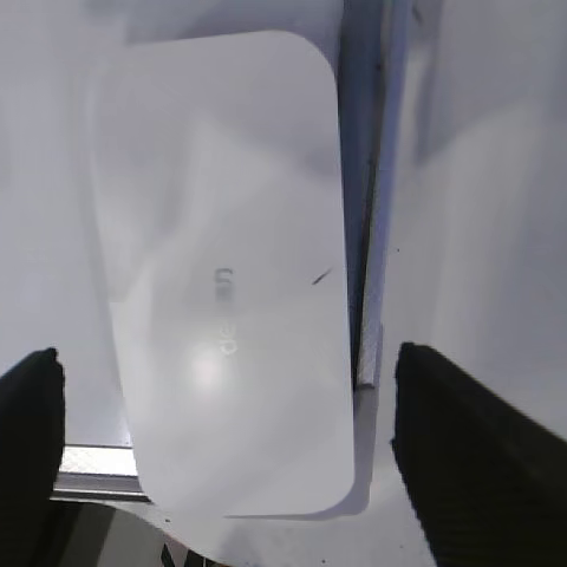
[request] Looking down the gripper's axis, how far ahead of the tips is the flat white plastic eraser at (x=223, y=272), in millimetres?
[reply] 40 millimetres
